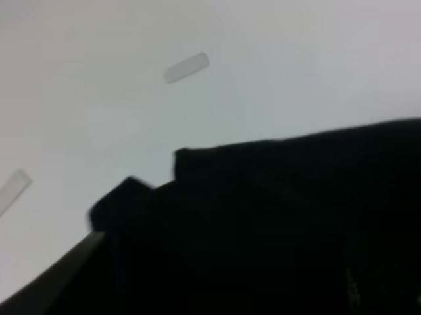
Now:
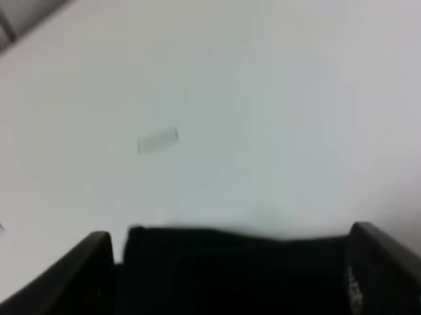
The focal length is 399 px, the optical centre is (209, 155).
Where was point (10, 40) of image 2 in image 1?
out of view
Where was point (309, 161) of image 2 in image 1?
[357, 69]
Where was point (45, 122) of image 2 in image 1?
[51, 67]
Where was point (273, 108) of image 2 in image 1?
[306, 17]
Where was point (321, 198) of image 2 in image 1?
[377, 108]
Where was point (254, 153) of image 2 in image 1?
[292, 69]
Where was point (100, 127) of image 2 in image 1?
[113, 64]
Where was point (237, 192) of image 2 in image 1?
[279, 115]
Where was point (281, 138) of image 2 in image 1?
[321, 49]
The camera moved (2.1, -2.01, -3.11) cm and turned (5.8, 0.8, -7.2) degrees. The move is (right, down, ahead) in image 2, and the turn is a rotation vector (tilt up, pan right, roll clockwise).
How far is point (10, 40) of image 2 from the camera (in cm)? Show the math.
Same point in image 1: out of view, so can't triangulate
Depth ≈ 37.2 cm
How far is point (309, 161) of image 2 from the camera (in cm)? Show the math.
Same point in image 1: (357, 69)
Lens distortion: small
Without the rotation = (357, 69) rotated by (-5.8, -0.8, 7.2) degrees = (356, 129)
Parallax in x = 356 − 309 = 47 px
Pixels from centre = 356 − 209 = 147 px
Depth = (focal length × move right − pixels from centre × move ahead) / parallax = (399 × 2.1 − 147 × (-3.11)) / 47 = (837.9 − (-457.17)) / 47 = 1295.07 / 47 = 27.6 cm
